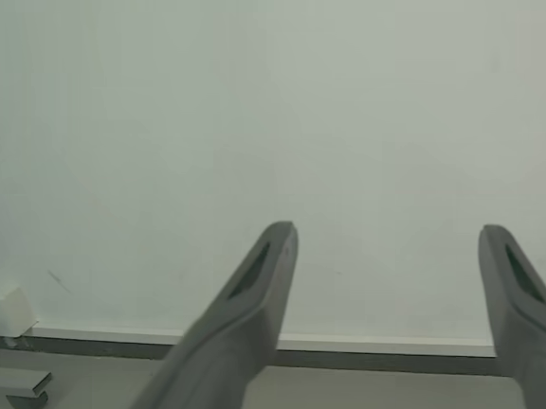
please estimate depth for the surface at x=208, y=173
Roughly 28.8 inches.
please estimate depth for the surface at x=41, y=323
Roughly 41.3 inches.
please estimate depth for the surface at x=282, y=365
Roughly 33.1 inches.
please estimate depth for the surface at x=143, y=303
Roughly 36.0 inches.
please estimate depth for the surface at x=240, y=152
Roughly 27.3 inches.
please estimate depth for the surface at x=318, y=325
Roughly 30.8 inches.
